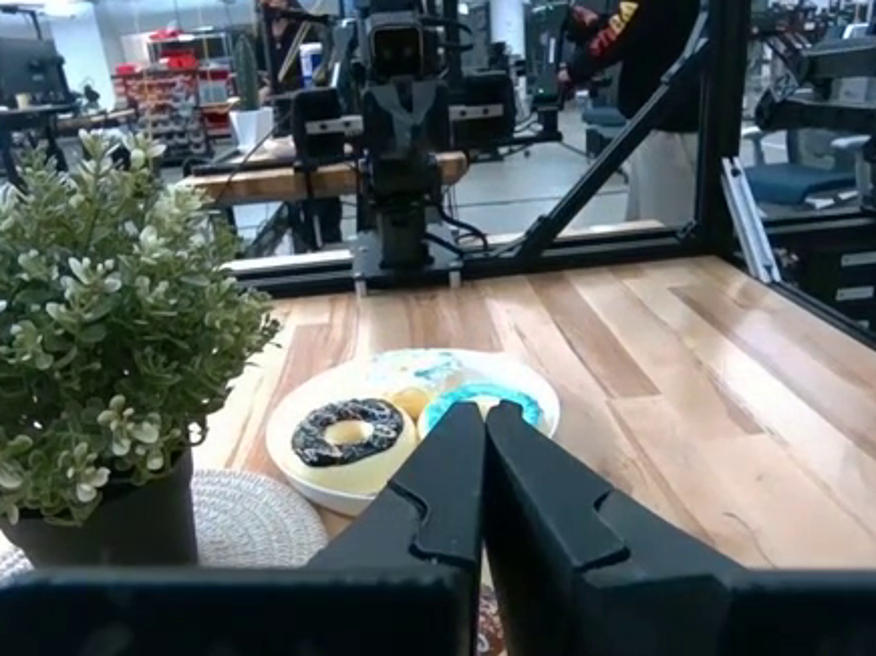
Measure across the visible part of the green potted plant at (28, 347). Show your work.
True size ~ 15.9 cm
Edges: (22, 545), (34, 153)
Size in the image = sqrt((34 - 22)**2 + (545 - 153)**2) = 392 px
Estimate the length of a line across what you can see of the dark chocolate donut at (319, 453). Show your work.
True size ~ 6.8 cm
Edges: (293, 441), (402, 422)
Size in the image = sqrt((402 - 293)**2 + (441 - 422)**2) = 111 px
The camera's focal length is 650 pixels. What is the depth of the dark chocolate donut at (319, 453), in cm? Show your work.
Depth = focal length * true size / size in the image = 650 * 6.8 / 111 = 39.8 cm
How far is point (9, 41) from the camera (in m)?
3.574
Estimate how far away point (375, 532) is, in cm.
6.4
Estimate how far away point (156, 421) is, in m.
0.234
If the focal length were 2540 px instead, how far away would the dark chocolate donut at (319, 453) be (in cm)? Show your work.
Depth = focal length * true size / size in the image = 2540 * 6.8 / 111 = 155.6 cm
